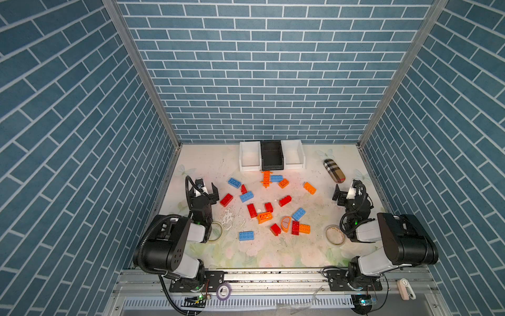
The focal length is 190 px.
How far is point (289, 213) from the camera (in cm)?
93.8
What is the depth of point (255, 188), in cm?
103.3
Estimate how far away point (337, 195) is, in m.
0.862
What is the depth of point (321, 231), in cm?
88.6
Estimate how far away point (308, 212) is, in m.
0.941
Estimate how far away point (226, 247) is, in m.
0.840
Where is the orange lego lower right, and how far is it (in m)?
(305, 228), 0.870 m
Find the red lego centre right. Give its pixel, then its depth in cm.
(286, 200), 96.3 cm
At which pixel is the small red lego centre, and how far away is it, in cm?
(268, 206), 93.4 cm
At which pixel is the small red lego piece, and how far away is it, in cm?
(244, 190), 98.1 cm
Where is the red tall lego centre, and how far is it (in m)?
(251, 210), 0.929 m
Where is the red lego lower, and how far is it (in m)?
(276, 230), 0.866 m
